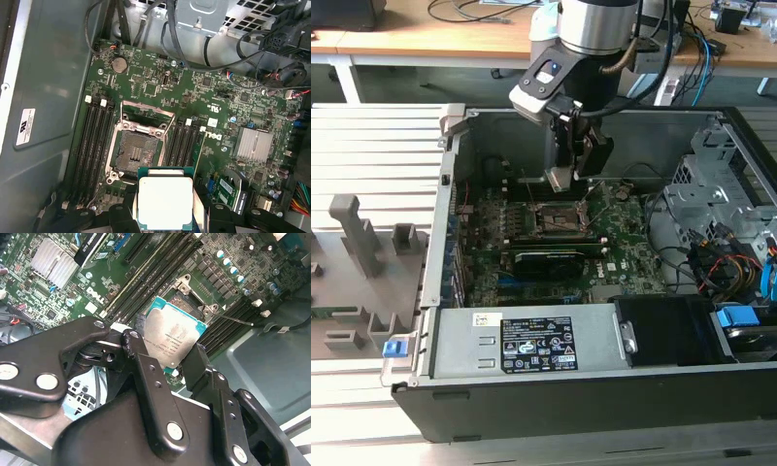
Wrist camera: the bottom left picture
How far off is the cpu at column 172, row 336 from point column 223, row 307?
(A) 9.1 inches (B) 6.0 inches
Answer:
(B)
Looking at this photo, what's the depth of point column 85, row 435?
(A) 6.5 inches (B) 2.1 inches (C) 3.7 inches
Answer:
(B)
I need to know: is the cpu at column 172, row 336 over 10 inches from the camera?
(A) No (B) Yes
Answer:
(A)
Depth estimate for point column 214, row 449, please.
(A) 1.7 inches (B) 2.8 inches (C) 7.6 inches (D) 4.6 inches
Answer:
(B)
